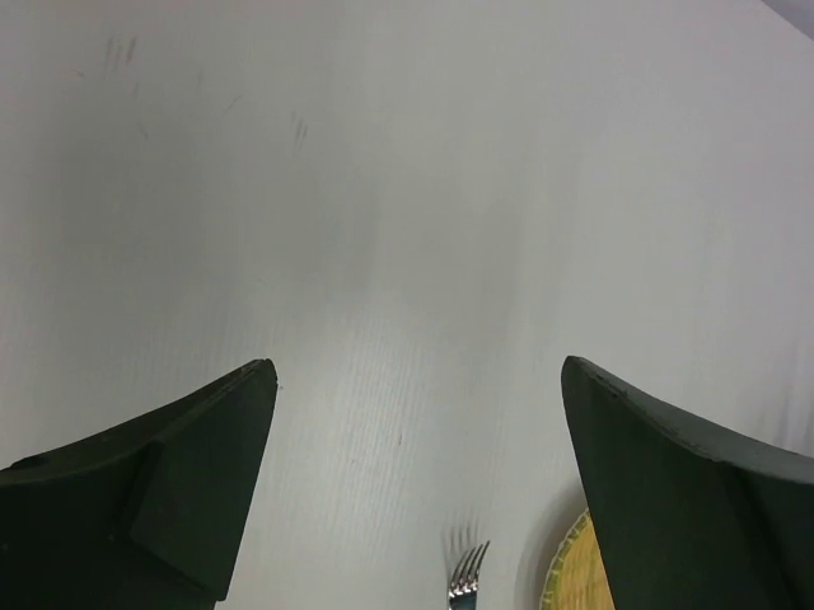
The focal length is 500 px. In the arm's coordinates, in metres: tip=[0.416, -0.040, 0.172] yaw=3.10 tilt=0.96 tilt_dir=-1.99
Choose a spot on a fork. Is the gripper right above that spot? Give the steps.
Fork: pixel (459, 590)
Where the gripper would land: (295, 336)
Error right in the image ≈ 0.119 m
Error up in the image ≈ -0.186 m
Image right, in the arm's axes = (cos(yaw), sin(yaw)) = (cos(3.10), sin(3.10)) = (-0.999, 0.042)
Image up, in the arm's axes = (-sin(yaw), cos(yaw)) = (-0.042, -0.999)
Move = error right × image right + error up × image up = 0.119 × (-0.999, 0.042) + (-0.186) × (-0.042, -0.999) = (-0.111, 0.191) m
Goal = tip + move = (0.416, -0.040) + (-0.111, 0.191) = (0.305, 0.151) m
Distance to move = √((-0.111)² + 0.191²) = 0.221 m
Lined up (within 0.02 m)? 0.221 ≥ 0.02, so no
